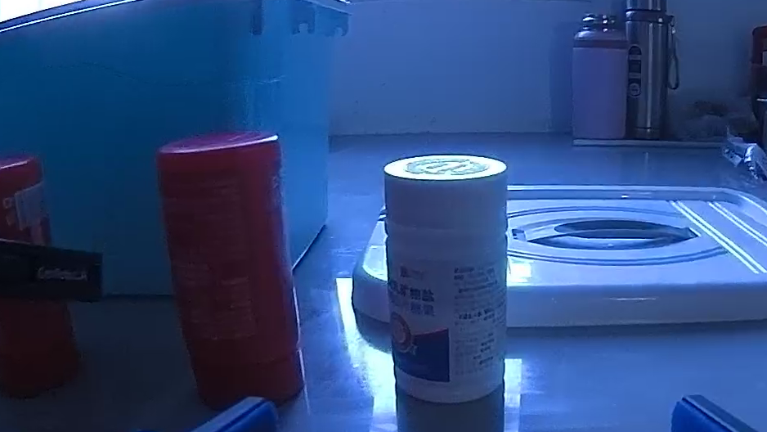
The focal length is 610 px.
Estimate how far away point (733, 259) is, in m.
0.348
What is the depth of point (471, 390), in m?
0.232
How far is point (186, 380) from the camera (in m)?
0.248
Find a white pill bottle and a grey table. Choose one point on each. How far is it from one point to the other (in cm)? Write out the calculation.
White pill bottle: at (449, 273), depth ≈ 21.4 cm
Grey table: at (649, 380), depth ≈ 24.8 cm
Offset in the image plane ≈ 9.6 cm
Depth offset = 24.8 - 21.4 = 3.4 cm
Distance = sqrt(offset in the image plane^2 + depth offset^2) = sqrt(9.6^2 + 3.4^2) = 10.2 cm
